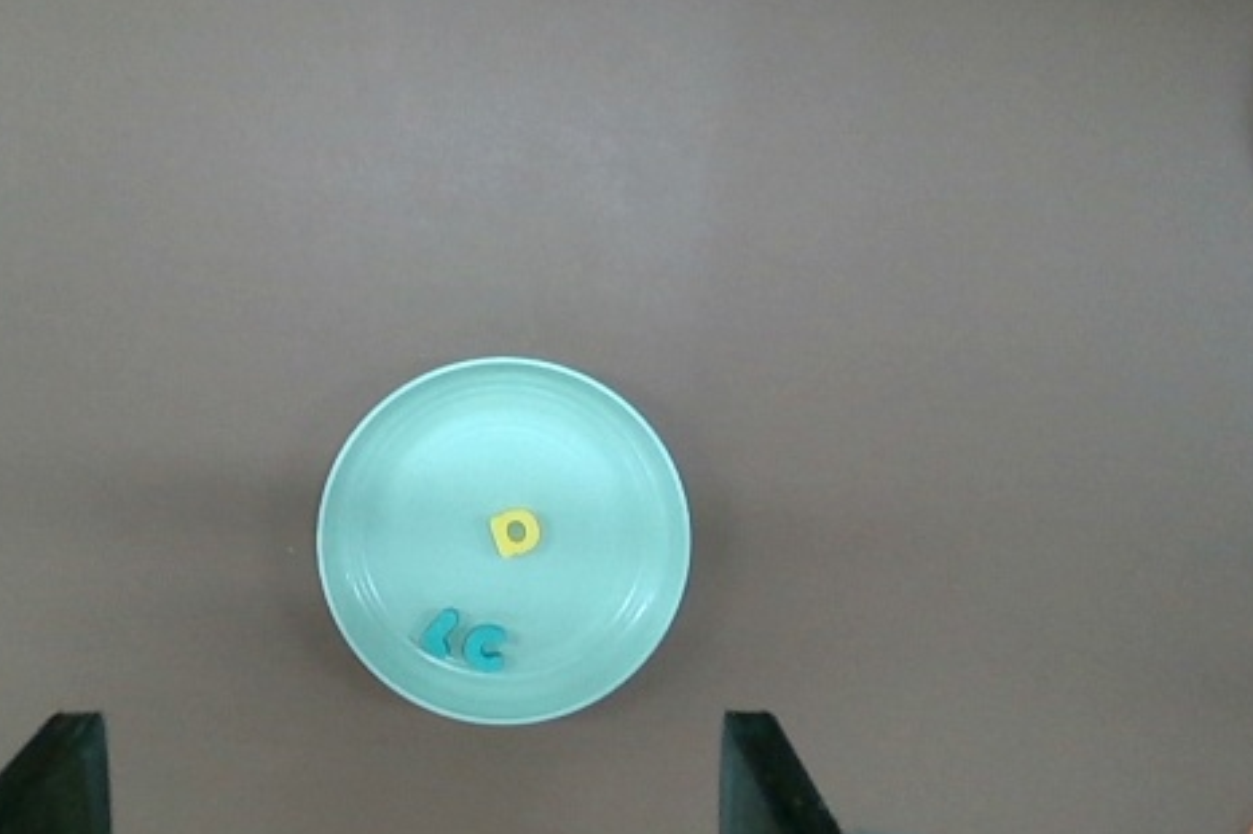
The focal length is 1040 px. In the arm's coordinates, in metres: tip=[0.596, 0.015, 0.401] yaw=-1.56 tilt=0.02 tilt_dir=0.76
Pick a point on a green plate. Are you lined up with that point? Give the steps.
Green plate: at (484, 438)
Going straight down, the gripper lands at: (475, 402)
Error right in the picture ≈ 0.005 m
Error up in the picture ≈ -0.020 m
Picture right, in the arm's axes = (cos(yaw), sin(yaw)) = (cos(-1.56), sin(-1.56)) = (0.011, -1.000)
Picture up, in the arm's axes = (-sin(yaw), cos(yaw)) = (1.000, 0.011)
Move = error right * picture right + error up * picture up = 0.005 * (0.011, -1.000) + (-0.020) * (1.000, 0.011) = (-0.020, -0.005) m
Target = tip + move = (0.596, 0.015) + (-0.020, -0.005) = (0.576, 0.010) m
Length of the move = sqrt((-0.020)^2 + (-0.005)^2) = 0.021 m
Lined up (within 0.02 m)? 0.021 >= 0.02, so no
